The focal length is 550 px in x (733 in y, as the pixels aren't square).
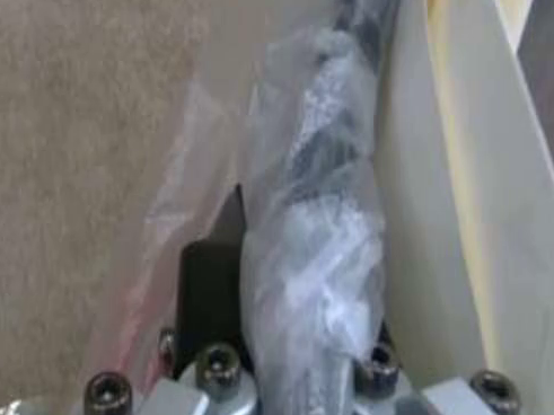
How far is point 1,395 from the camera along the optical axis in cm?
39.9

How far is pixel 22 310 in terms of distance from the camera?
428 millimetres

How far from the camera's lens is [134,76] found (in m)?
0.571

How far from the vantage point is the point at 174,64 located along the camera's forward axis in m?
0.610

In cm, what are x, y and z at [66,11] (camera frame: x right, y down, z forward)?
(-21.7, -15.2, 55.1)

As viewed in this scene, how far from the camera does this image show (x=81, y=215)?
1.589ft

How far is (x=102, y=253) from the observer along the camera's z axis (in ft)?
1.588

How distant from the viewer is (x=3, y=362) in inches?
16.04

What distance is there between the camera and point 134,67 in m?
0.574

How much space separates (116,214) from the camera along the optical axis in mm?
507
